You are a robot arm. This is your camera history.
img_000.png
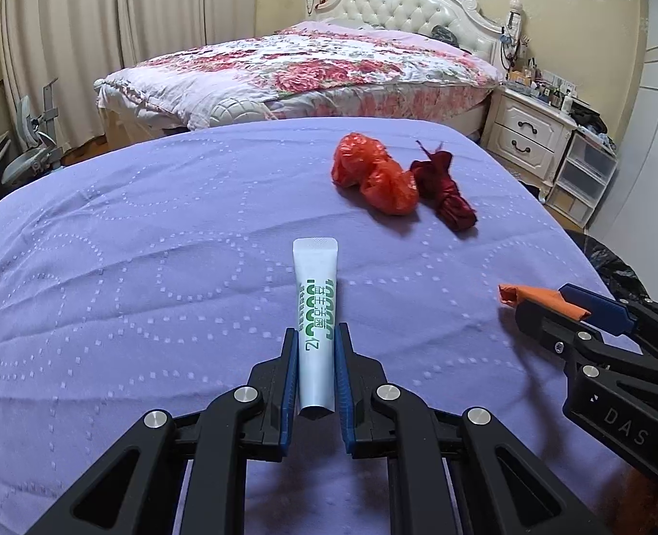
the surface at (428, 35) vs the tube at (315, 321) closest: The tube at (315, 321).
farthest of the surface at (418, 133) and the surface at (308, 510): The surface at (418, 133).
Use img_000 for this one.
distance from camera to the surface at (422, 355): 138 millimeters.
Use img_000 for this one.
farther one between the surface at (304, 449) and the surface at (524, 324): The surface at (524, 324).
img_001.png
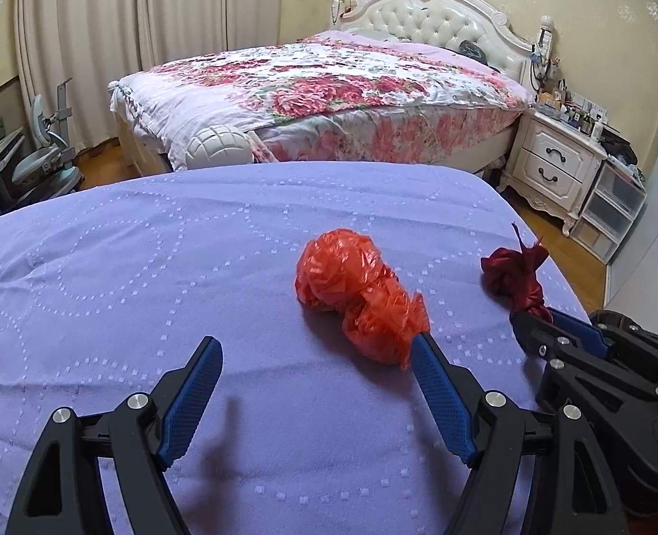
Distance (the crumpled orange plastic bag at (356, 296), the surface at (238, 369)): 66 millimeters.
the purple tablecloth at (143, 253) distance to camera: 183 millimeters.
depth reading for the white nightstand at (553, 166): 1172 millimeters.
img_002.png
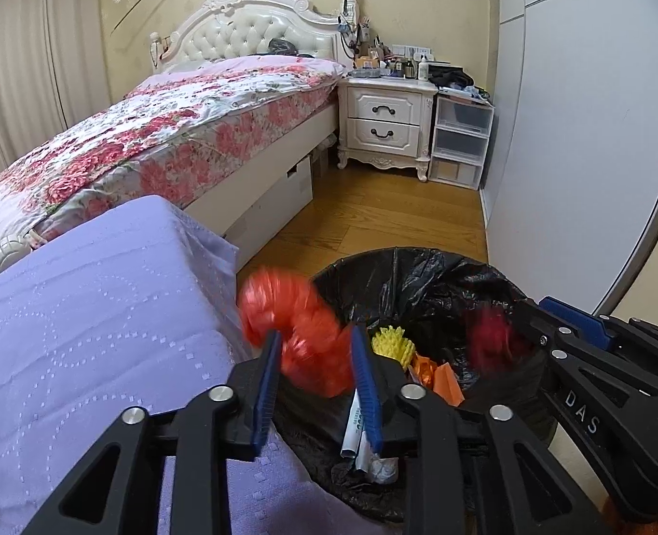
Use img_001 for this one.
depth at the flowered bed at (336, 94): 503 millimeters.
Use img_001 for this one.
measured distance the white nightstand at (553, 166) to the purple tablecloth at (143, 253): 1740 millimeters.
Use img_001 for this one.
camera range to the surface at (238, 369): 133 millimeters.
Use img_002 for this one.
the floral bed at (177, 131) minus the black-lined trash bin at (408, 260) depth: 284 millimeters.
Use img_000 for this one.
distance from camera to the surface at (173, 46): 1785 millimeters.
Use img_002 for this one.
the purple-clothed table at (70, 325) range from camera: 158 millimeters.
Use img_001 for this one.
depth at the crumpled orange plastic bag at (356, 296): 129 millimeters.
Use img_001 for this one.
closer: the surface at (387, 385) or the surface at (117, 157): The surface at (387, 385).
